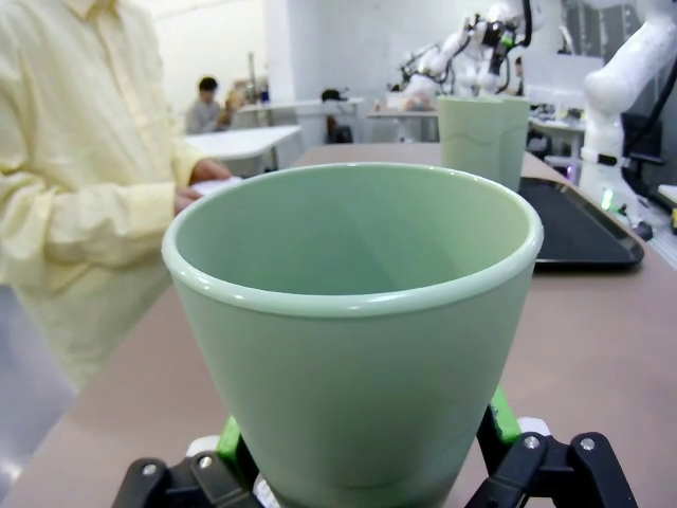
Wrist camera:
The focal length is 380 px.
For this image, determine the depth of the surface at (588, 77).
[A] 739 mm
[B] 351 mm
[A] 739 mm
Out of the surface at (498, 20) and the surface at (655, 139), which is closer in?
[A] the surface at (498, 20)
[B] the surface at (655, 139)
[A] the surface at (498, 20)
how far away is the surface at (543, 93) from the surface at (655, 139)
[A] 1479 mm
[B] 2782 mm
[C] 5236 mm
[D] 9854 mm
[A] 1479 mm
